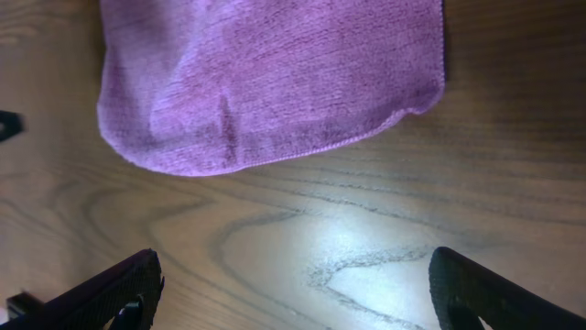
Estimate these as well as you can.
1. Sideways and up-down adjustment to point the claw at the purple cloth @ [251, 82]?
left by 2.8 centimeters; up by 3.6 centimeters
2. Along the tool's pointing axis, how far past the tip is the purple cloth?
14.0 centimeters
